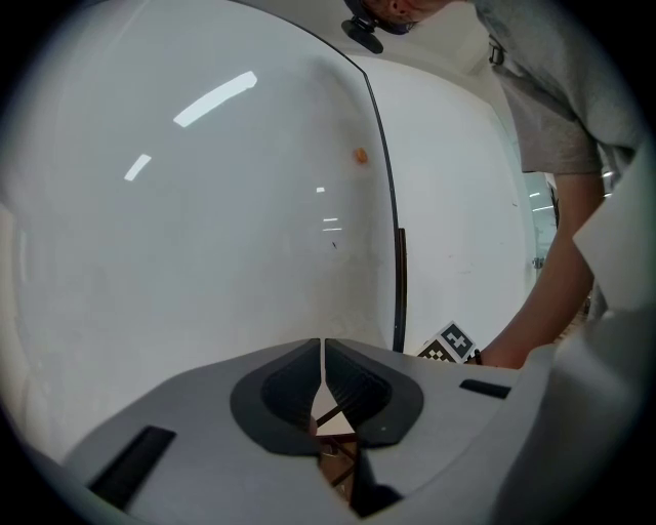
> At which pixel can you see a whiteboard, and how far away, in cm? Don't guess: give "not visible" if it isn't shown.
(205,205), 11 cm
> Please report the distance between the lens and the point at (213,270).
Roughly 11 cm.
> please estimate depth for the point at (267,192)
Roughly 14 cm.
